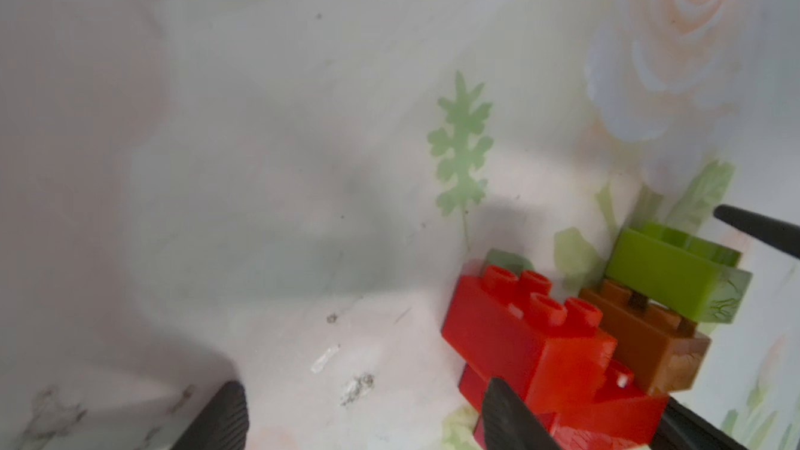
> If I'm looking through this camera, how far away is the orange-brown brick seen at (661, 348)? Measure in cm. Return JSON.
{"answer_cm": 12.9}
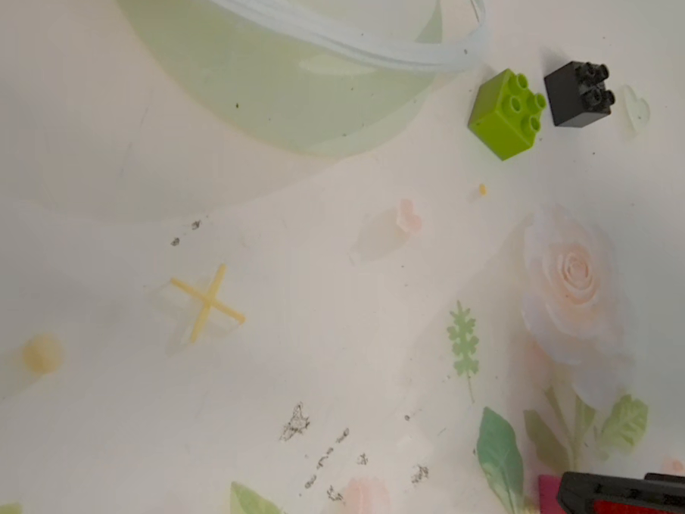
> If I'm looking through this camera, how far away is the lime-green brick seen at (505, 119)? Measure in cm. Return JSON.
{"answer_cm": 28.0}
